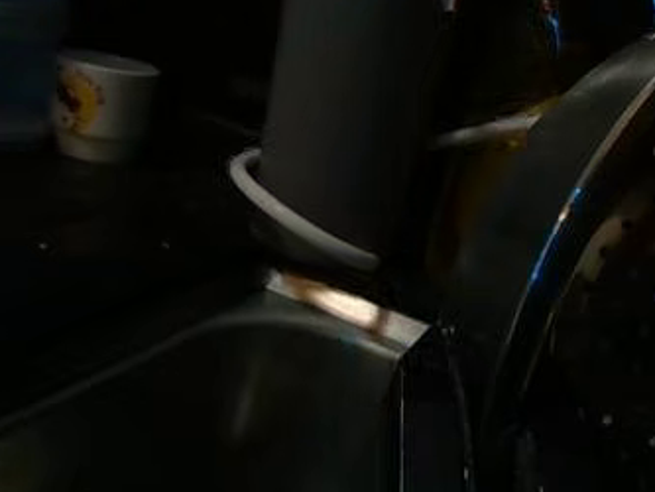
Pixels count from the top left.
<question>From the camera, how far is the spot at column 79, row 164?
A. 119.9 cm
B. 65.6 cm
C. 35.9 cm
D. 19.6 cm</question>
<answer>B</answer>
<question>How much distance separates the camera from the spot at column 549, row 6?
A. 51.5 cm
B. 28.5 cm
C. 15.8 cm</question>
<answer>A</answer>
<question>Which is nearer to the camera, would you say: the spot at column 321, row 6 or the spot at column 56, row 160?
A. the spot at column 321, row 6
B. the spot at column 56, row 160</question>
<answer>A</answer>
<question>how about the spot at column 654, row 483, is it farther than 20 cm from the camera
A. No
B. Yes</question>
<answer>A</answer>
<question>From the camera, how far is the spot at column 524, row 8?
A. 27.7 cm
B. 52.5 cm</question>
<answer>B</answer>
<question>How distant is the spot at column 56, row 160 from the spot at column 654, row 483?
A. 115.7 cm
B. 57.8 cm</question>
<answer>B</answer>
